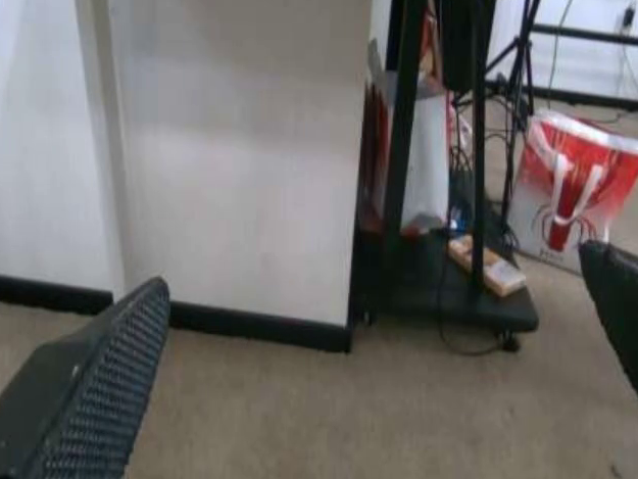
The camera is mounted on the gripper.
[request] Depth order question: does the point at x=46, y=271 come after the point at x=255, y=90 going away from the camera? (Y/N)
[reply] Y
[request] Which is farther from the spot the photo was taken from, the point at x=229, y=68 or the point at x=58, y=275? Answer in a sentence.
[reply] I think the point at x=58, y=275.
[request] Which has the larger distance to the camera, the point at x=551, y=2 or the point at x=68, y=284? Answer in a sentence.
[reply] The point at x=551, y=2 is further.
